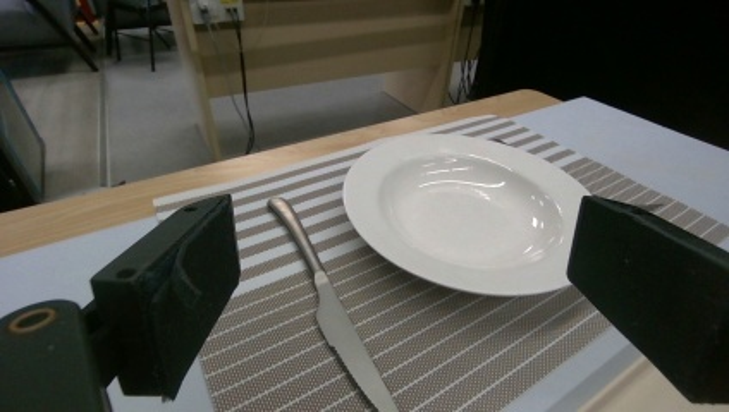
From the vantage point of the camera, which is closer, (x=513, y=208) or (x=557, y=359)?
(x=557, y=359)

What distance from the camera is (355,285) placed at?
277mm

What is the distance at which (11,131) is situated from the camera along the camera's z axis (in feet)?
3.987

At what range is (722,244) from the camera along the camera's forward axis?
0.329 m

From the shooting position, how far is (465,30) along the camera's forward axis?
1818 millimetres

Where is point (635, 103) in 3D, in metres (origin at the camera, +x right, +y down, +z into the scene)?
(0.777, -0.295, 1.062)

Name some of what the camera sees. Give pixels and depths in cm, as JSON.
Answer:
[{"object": "knife", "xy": [332, 304], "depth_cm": 25.9}]

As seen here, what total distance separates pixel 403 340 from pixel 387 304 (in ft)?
0.098

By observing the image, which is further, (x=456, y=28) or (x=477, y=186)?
(x=456, y=28)

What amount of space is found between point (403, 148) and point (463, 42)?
1721 millimetres

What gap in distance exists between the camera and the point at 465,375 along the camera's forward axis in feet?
0.740

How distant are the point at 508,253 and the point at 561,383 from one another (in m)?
0.103

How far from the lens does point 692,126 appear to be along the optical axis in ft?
3.112

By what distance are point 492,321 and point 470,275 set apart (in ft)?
0.127

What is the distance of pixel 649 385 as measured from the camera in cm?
22.0

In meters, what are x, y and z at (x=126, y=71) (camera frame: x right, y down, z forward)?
(-1.686, -0.958, 2.621)

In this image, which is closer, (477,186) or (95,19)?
(477,186)

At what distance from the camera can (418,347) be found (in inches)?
9.40
